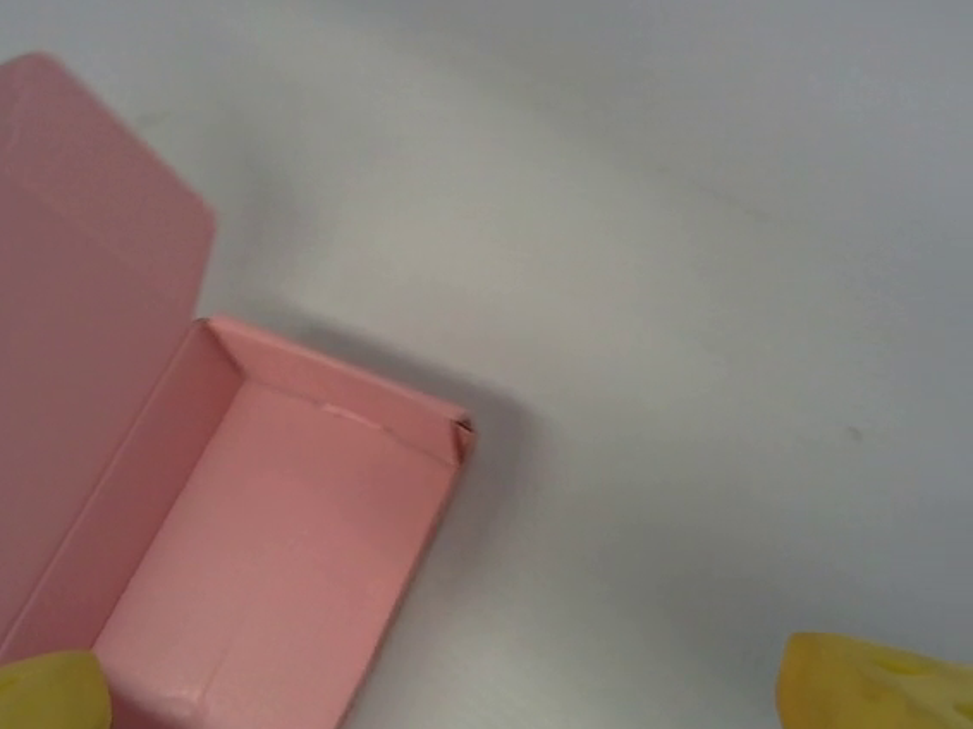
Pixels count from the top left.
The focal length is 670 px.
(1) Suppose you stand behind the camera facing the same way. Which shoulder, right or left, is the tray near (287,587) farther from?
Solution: right
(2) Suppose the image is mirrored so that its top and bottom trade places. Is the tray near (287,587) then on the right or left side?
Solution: left
